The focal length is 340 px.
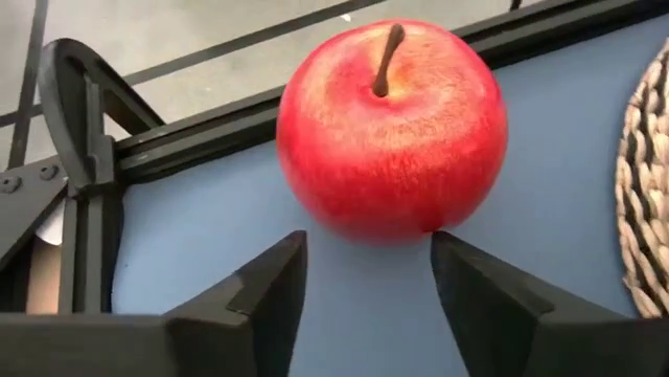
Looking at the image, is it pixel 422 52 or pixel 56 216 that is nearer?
pixel 422 52

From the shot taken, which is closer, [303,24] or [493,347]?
[493,347]

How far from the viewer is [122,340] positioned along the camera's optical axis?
1.38 inches

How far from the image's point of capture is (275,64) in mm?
1356

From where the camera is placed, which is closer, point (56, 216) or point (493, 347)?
point (493, 347)

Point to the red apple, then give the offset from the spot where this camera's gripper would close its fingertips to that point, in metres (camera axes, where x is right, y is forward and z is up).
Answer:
(392, 132), offset (0.005, -0.018, 0.035)

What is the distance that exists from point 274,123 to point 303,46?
132.7 centimetres

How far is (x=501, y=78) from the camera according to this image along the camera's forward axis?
0.604 feet

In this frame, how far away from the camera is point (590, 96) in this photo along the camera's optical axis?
170 millimetres

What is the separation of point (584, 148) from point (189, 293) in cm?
20.0

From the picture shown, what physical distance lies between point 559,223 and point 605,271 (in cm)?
2.5

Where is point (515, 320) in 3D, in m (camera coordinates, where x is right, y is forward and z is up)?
(0.034, 0.063, -0.024)

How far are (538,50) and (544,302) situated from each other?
0.171 metres

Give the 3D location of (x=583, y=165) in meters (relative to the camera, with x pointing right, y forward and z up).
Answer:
(0.114, 0.155, 0.012)

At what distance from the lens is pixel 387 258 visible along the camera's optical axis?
15.6 centimetres

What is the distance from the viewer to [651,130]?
0.148m

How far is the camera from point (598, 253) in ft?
0.457

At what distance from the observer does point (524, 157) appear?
6.39 inches
